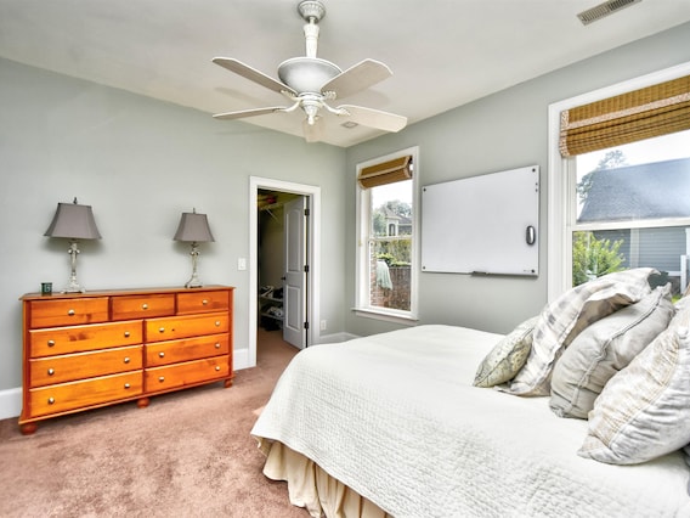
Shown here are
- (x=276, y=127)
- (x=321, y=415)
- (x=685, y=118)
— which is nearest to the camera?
(x=321, y=415)

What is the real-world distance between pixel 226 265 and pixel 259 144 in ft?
4.55

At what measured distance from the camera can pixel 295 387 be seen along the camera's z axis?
1.81 m

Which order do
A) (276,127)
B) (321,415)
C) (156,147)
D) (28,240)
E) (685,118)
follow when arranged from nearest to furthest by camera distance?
(321,415)
(685,118)
(28,240)
(156,147)
(276,127)

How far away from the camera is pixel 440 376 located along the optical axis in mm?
1538

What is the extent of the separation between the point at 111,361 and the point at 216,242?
141 cm

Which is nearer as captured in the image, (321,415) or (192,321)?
(321,415)

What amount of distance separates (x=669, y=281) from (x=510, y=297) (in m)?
1.03

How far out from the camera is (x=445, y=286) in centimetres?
346

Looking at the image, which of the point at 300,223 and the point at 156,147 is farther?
the point at 300,223

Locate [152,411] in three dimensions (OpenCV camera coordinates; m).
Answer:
(-1.49, 1.19, 2.81)

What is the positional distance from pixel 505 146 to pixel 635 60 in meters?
0.97

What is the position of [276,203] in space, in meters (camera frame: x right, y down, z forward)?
(-1.20, -0.98, 6.31)

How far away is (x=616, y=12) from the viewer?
6.66 feet

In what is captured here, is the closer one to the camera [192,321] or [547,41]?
[547,41]

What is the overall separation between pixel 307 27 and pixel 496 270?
231 cm

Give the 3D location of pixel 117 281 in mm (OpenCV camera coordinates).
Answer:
(-1969, 195, 3148)

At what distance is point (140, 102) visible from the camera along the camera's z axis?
10.7 feet

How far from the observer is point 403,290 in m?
4.04

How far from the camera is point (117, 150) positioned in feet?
10.3

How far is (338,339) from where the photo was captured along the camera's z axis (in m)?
4.67

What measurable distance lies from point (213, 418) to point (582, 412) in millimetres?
2449

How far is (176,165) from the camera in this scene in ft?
11.3
